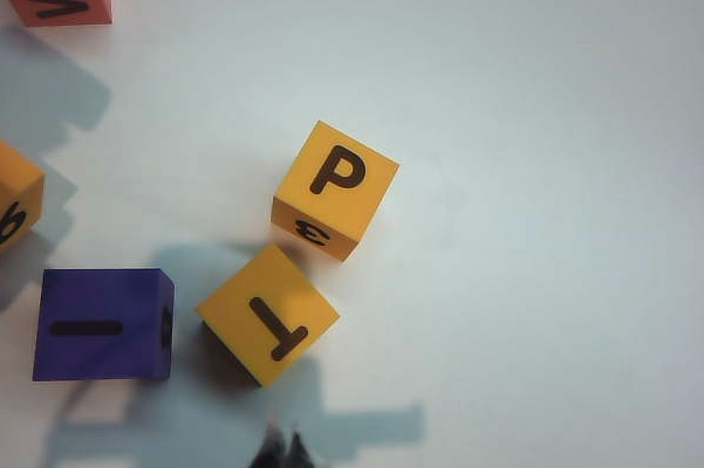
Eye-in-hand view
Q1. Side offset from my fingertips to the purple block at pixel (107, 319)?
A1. 9.8 centimeters to the left or so.

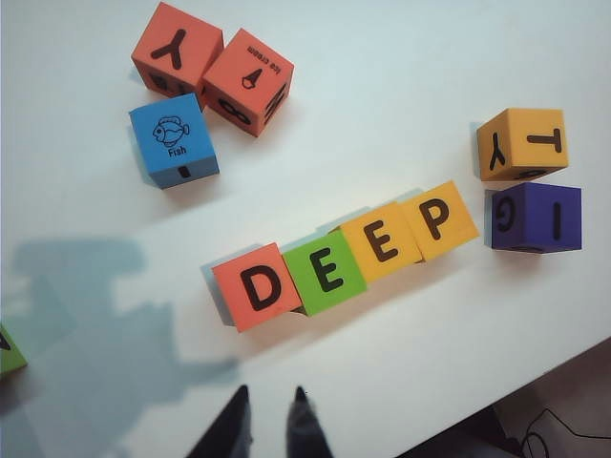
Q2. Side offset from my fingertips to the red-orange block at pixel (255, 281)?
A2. 3.5 centimeters to the left or so.

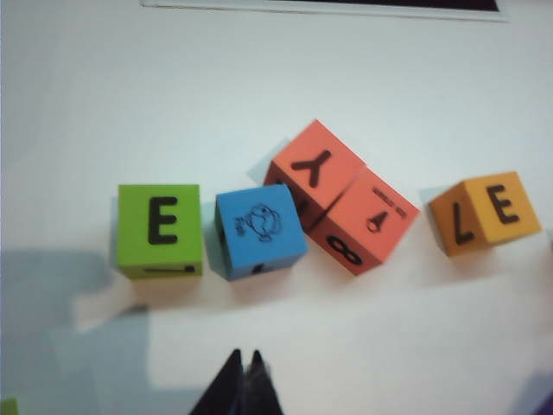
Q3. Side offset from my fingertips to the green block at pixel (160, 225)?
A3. 6.8 centimeters to the left or so.

